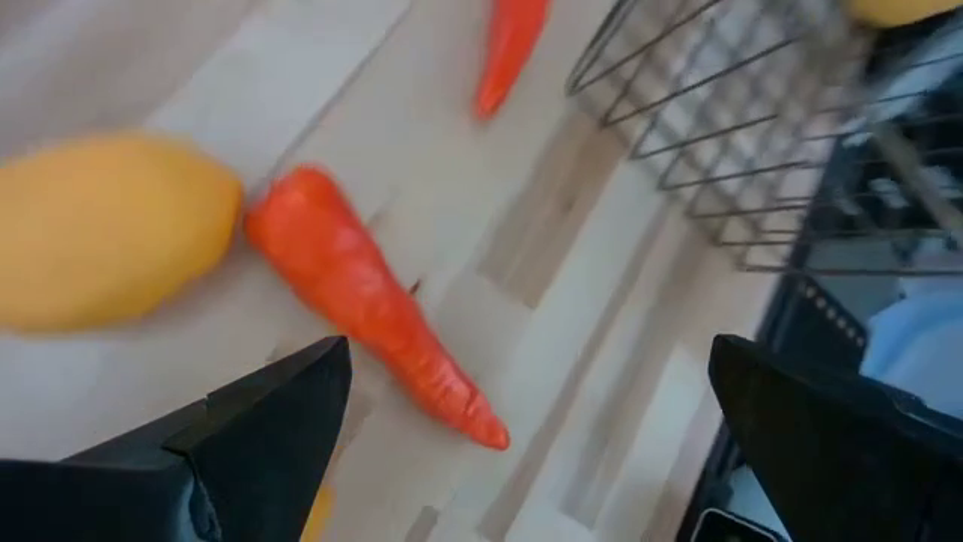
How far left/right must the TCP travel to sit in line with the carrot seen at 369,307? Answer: Left 53 millimetres
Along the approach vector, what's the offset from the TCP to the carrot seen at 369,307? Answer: 66 millimetres
